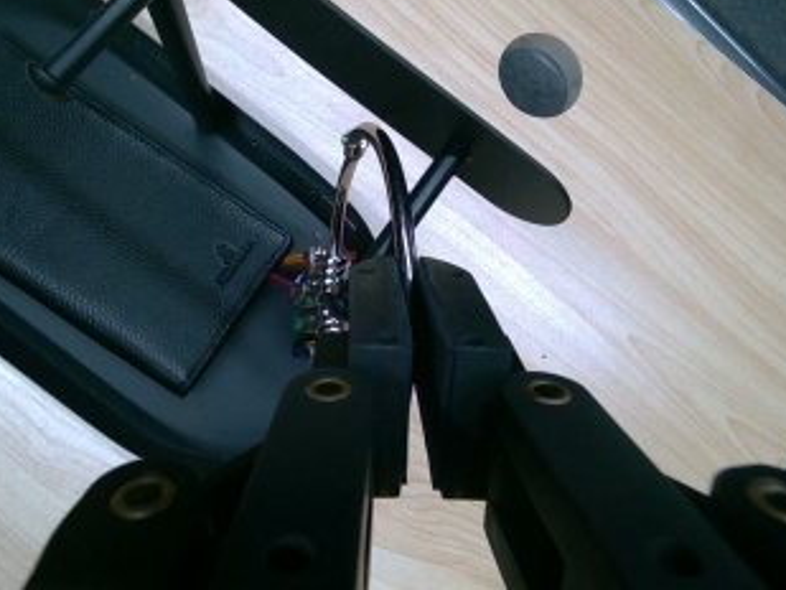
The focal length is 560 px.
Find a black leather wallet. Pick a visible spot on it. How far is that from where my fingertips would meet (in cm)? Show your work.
Where the fingertips would meet: pixel (404, 317), depth ≈ 11.2 cm
Black leather wallet: pixel (29, 176), depth ≈ 25.5 cm
Forward = object depth - fingertip depth = 25.5 - 11.2 = 14.3 cm
Right of the fingertips ≈ -16.2 cm
Down from the fingertips ≈ -5.7 cm
Total distance = √(forward² + right² + down²) = √(14.3² + (-16.2)² + (-5.7)²) = 22.3 cm
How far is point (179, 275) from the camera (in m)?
0.261
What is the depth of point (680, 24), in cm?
32.8
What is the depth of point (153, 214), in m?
0.262
